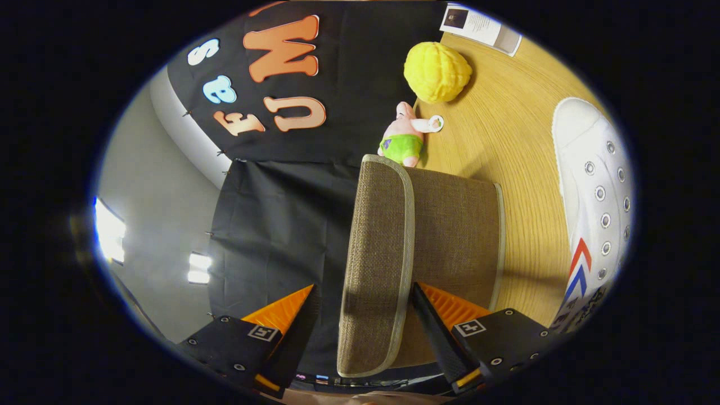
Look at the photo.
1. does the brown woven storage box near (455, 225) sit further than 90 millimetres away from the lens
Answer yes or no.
Yes
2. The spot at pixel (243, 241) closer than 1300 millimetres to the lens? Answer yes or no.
Yes
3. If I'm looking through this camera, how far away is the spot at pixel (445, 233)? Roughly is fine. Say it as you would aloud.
One hundred sixty-four millimetres
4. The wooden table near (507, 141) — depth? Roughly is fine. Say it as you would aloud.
One hundred sixty-eight millimetres
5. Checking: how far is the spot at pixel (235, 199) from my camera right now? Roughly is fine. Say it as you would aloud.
One thousand sixty-five millimetres
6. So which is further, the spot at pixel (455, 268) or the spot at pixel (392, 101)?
The spot at pixel (392, 101)
